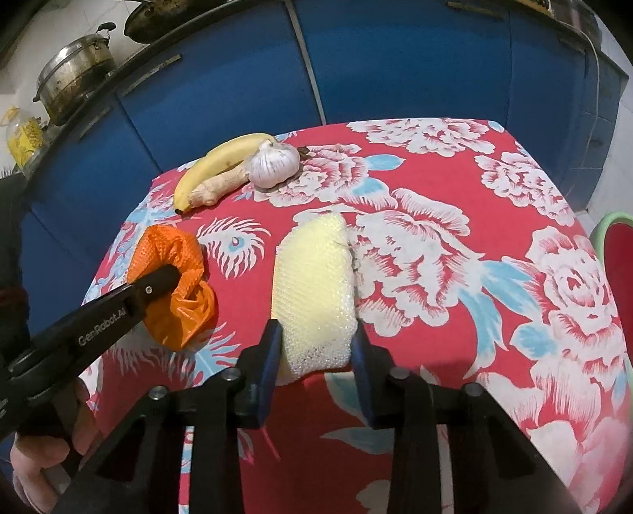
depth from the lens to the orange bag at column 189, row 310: 5.9 inches.
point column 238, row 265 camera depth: 7.2 inches.
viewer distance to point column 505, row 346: 3.9 inches.
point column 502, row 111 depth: 15.7 inches.
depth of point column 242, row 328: 5.8 inches.
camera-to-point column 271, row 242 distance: 7.4 inches.
